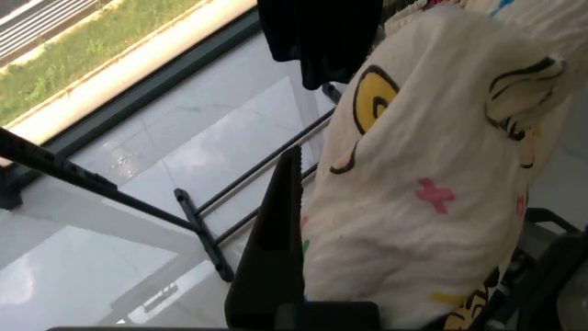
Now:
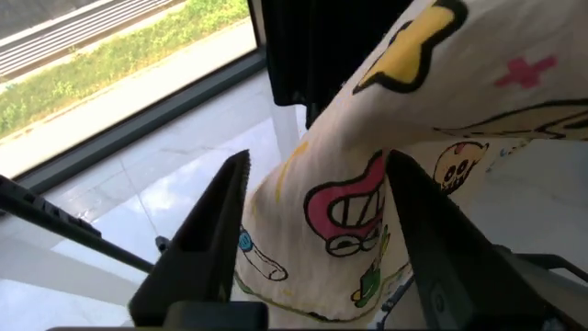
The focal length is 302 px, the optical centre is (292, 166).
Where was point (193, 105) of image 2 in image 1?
[206, 63]
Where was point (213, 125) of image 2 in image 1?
[225, 83]
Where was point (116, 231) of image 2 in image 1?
[139, 182]
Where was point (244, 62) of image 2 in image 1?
[255, 16]
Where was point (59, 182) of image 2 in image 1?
[93, 139]
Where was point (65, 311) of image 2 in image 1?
[105, 246]
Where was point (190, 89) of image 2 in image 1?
[203, 47]
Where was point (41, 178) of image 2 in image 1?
[77, 136]
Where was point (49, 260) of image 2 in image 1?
[89, 205]
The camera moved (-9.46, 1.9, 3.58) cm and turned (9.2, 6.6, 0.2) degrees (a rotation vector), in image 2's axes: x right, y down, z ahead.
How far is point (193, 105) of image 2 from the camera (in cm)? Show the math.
Same point in image 1: (206, 63)
Lens distortion: small
Without the rotation = (206, 63) rotated by (-9.2, -6.6, -0.2) degrees = (171, 112)
Disparity in x = 171 - 193 = -22 px
Pixels from centre = 171 - 292 = -121 px
Depth = (focal length * move right - pixels from centre * move ahead) / disparity = (302 * (-9.46) - (-121) * 3.58) / (-22) = (-2856.92 - (-433.18)) / (-22) = -2423.74 / (-22) = 110.2 cm
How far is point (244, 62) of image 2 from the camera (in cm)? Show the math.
Same point in image 1: (255, 16)
Lens distortion: small
Without the rotation = (255, 16) rotated by (-9.2, -6.6, -0.2) degrees = (222, 70)
Disparity in x = 222 - 244 = -22 px
Pixels from centre = 222 - 292 = -70 px
Depth = (focal length * move right - pixels from centre * move ahead) / disparity = (302 * (-9.46) - (-70) * 3.58) / (-22) = (-2856.92 - (-250.6)) / (-22) = -2606.32 / (-22) = 118.5 cm
